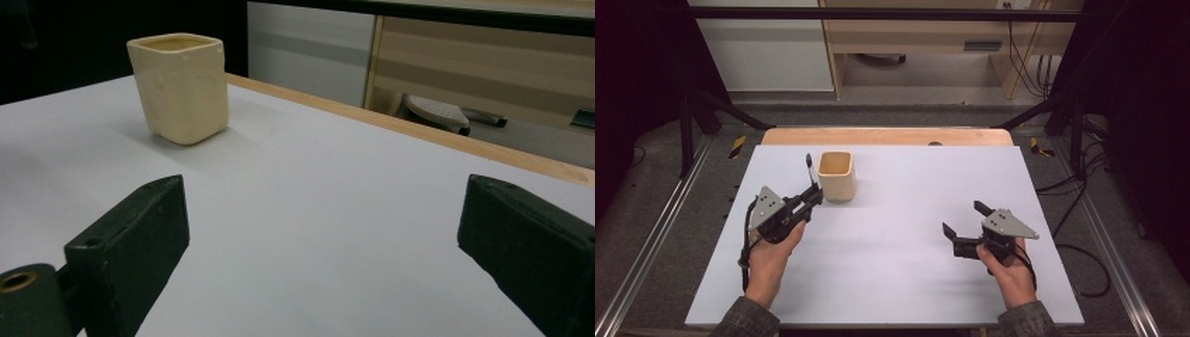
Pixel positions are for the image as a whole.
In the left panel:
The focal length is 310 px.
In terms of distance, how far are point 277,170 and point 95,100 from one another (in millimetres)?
341

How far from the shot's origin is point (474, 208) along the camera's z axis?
0.08 meters

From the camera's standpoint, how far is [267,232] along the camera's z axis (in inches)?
9.73

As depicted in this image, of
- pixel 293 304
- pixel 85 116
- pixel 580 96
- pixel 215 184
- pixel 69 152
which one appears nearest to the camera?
pixel 293 304

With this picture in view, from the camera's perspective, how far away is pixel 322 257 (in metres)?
0.23

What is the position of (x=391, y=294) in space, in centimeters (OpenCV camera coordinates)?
(6.4, 8.4, 20.3)

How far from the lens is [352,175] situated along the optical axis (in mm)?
321

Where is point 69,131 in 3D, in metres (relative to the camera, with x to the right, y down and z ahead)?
(-0.286, -0.046, 0.381)

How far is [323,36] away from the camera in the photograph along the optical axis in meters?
1.49

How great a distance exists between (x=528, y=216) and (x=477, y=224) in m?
0.02

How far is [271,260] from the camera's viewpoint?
22.4 cm

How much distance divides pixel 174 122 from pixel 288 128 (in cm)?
14.4

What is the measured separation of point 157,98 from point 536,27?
3.274 ft

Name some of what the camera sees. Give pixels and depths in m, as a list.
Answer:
- cup (181, 85): 0.313 m

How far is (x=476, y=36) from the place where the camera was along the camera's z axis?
116.8 centimetres

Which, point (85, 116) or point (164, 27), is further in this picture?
point (164, 27)

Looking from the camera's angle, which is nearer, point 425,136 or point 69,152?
point 69,152

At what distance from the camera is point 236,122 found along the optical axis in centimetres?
41.9
